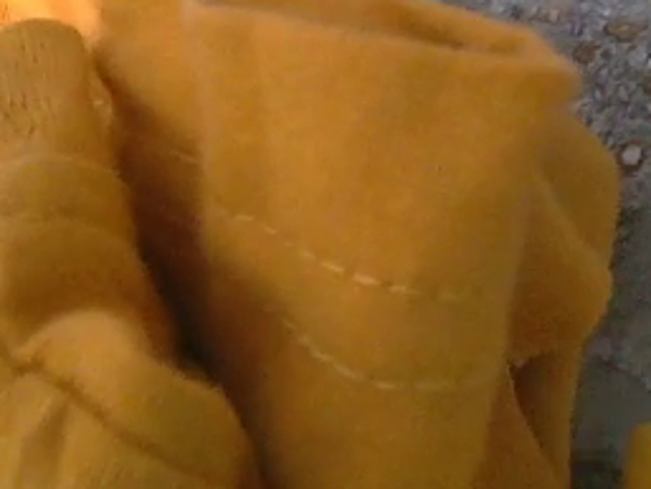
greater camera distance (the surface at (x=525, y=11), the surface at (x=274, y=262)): the surface at (x=525, y=11)
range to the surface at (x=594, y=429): 12.3 centimeters
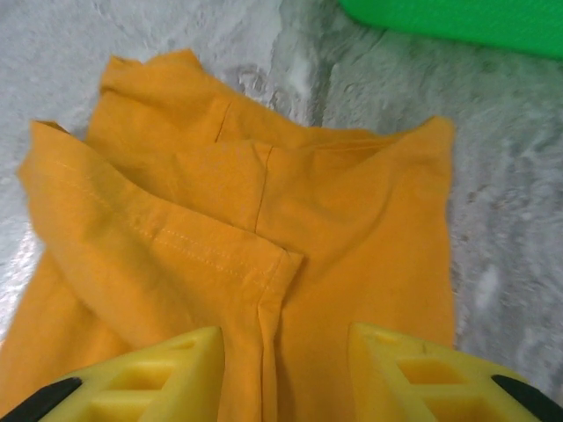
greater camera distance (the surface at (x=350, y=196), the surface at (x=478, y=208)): the surface at (x=478, y=208)
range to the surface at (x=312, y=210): 19.5 centimeters
